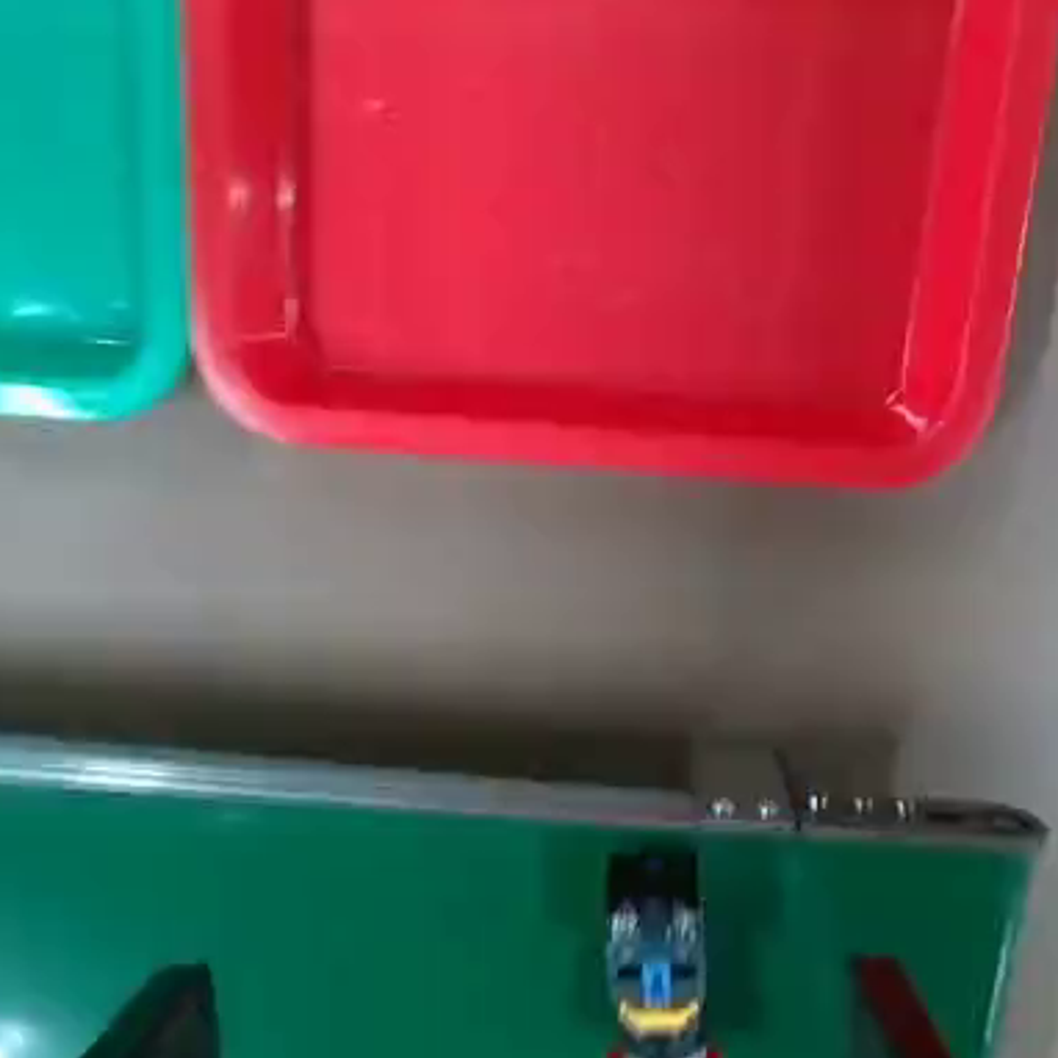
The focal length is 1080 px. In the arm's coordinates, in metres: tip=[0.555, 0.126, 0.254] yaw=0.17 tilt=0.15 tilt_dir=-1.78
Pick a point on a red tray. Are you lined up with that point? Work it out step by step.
Red tray: at (660, 198)
Where the gripper would land: (615, 570)
Offset right in the picture ≈ 0.016 m
Offset up in the picture ≈ 0.130 m
Picture right, in the arm's axes = (cos(yaw), sin(yaw)) = (cos(0.17), sin(0.17)) = (0.986, 0.169)
Picture up, in the arm's axes = (-sin(yaw), cos(yaw)) = (-0.169, 0.986)
Move = offset right · picture right + offset up · picture up = 0.016 · (0.986, 0.169) + 0.130 · (-0.169, 0.986) = (-0.006, 0.131) m
Target = tip + move = (0.555, 0.126) + (-0.006, 0.131) = (0.549, 0.257) m
Distance to move = √((-0.006)² + 0.131²) = 0.131 m
Lined up (within 0.02 m)? 0.131 ≥ 0.02, so no
